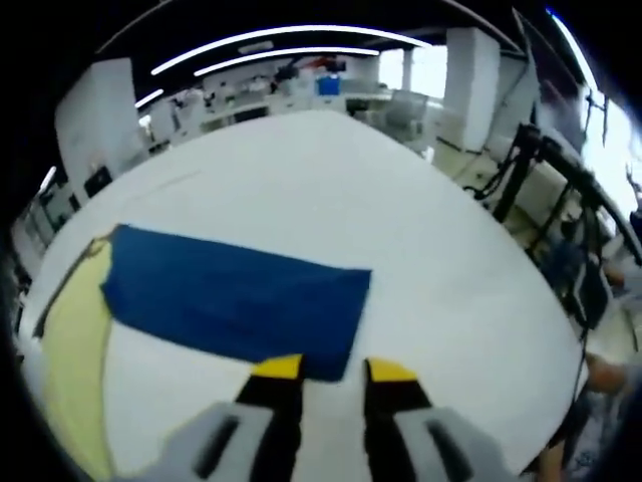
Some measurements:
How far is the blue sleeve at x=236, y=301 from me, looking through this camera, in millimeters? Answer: 152 mm
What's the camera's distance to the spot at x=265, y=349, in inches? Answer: 5.0 in
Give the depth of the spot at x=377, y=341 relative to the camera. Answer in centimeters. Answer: 13.0 cm
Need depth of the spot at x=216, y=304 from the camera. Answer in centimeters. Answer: 14.9 cm
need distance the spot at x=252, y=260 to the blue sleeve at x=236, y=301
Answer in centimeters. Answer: 4.4 cm
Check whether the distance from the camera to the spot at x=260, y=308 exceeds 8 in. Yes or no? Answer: no
